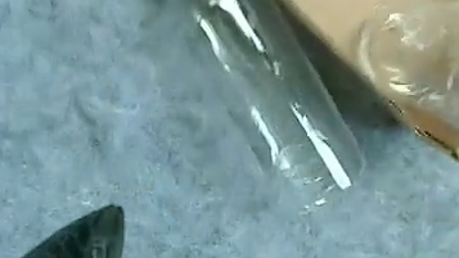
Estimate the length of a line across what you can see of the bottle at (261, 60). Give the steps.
Physical size ~ 3.4 cm
Endpoints: (225, 84), (296, 39)
Size in the image = sqrt((296 - 225)**2 + (84 - 39)**2) = 84 px
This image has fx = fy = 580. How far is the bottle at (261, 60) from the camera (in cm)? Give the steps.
Depth = focal length * physical size / size in the image = 580 * 3.4 / 84 = 23.5 cm
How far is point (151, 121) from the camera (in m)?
0.238
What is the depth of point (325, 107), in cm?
23.9
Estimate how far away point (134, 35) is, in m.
0.231
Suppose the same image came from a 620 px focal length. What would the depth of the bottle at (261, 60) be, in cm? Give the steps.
Depth = focal length * physical size / size in the image = 620 * 3.4 / 84 = 25.1 cm
